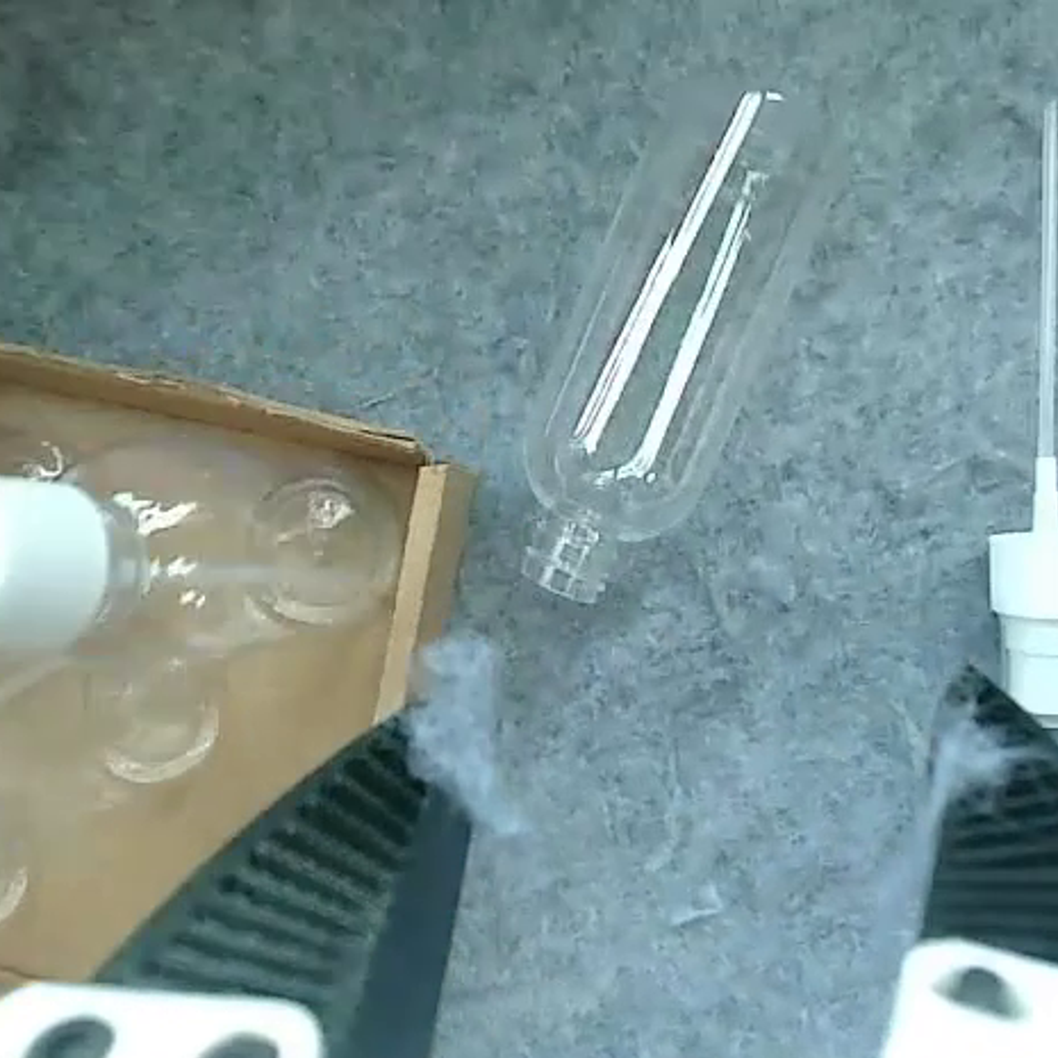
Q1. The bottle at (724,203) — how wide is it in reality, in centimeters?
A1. About 4.4 centimeters

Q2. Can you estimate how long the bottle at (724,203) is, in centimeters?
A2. About 12.6 centimeters

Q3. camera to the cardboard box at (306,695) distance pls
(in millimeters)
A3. About 253 millimeters

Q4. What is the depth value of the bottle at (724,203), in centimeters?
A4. About 23.9 centimeters

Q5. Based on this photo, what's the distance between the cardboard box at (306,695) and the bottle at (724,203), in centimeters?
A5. About 15.5 centimeters

